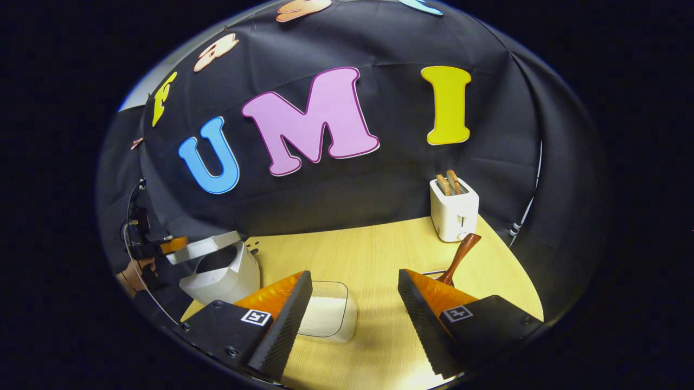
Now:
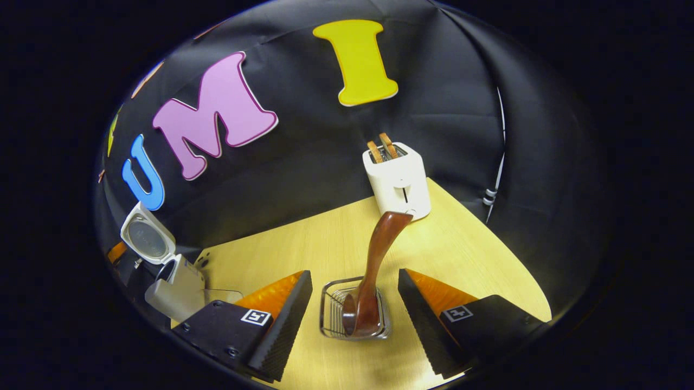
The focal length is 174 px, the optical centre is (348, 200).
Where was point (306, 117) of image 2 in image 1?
[399, 147]
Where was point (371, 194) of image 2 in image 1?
[428, 214]
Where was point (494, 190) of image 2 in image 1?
[520, 225]
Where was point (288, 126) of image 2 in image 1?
[382, 150]
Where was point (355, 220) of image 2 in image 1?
[415, 234]
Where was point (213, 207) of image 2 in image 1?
[287, 202]
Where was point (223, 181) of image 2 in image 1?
[309, 182]
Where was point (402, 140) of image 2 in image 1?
[462, 177]
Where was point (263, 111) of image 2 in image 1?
[369, 135]
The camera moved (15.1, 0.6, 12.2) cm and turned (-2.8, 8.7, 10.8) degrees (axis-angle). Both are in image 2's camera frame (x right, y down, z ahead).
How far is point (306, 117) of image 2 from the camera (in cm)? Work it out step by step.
In image 1: (399, 147)
Lens distortion: too large to triangulate
Depth ≈ 38.9 cm
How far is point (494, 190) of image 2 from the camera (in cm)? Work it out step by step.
In image 1: (520, 225)
Lens distortion: too large to triangulate
Depth ≈ 47.6 cm
